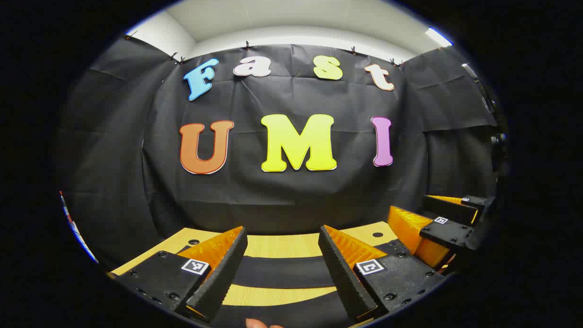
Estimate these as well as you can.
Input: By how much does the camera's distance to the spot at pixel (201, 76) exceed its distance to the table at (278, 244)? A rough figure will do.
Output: 154 millimeters
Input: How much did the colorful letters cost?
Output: Can't tell from the photo.
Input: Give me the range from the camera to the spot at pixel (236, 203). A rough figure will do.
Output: 624 millimeters
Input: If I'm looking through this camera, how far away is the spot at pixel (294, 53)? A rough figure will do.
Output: 726 millimeters
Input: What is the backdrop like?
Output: It is a wrinkled black cloth or sheet hung up with clips.
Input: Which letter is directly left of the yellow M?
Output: The letter U.
